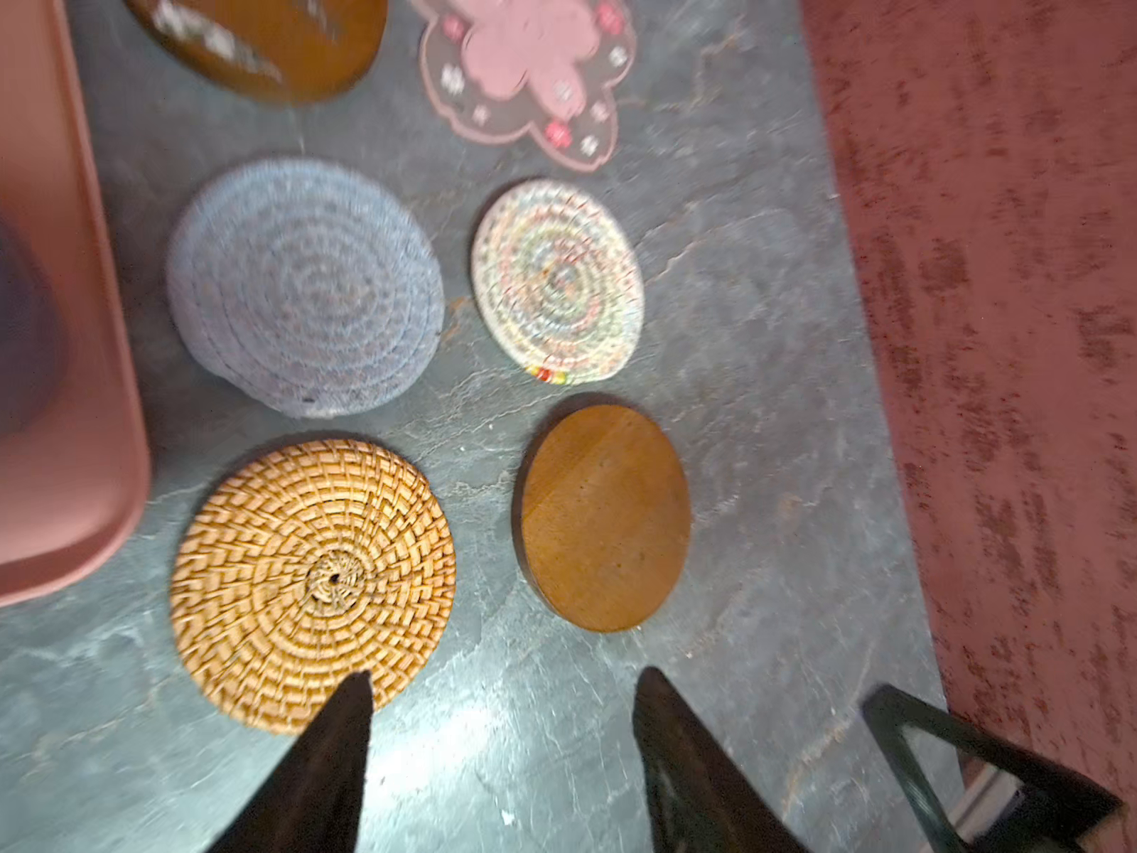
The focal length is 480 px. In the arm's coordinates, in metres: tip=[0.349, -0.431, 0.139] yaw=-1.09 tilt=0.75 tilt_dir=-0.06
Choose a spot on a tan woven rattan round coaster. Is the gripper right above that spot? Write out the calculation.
Tan woven rattan round coaster: at (313, 583)
Going straight down, the gripper lands at: (372, 597)
Gap right in the picture ≈ -0.024 m
Gap up in the picture ≈ 0.007 m
Picture right, in the arm's axes = (cos(yaw), sin(yaw)) = (cos(-1.09), sin(-1.09)) = (0.462, -0.887)
Picture up, in the arm's axes = (-sin(yaw), cos(yaw)) = (0.887, 0.462)
Move = gap right * picture right + gap up * picture up = -0.024 * (0.462, -0.887) + 0.007 * (0.887, 0.462) = (-0.005, 0.025) m
Target = tip + move = (0.349, -0.431) + (-0.005, 0.025) = (0.344, -0.406) m
Distance to move = sqrt((-0.005)^2 + 0.025^2) = 0.025 m
Lined up (within 0.02 m)? 0.025 >= 0.02, so no
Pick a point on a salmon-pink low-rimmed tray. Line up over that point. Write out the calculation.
Salmon-pink low-rimmed tray: at (11, 517)
Going straight down, the gripper lands at: (372, 597)
Gap right in the picture ≈ -0.118 m
Gap up in the picture ≈ 0.032 m
Picture right, in the arm's axes = (cos(yaw), sin(yaw)) = (cos(-1.09), sin(-1.09)) = (0.462, -0.887)
Picture up, in the arm's axes = (-sin(yaw), cos(yaw)) = (0.887, 0.462)
Move = gap right * picture right + gap up * picture up = -0.118 * (0.462, -0.887) + 0.032 * (0.887, 0.462) = (-0.026, 0.119) m
Target = tip + move = (0.349, -0.431) + (-0.026, 0.119) = (0.323, -0.312) m
Distance to move = sqrt((-0.026)^2 + 0.119^2) = 0.122 m
Already lined up (within 0.02 m)? 0.122 >= 0.02, so no
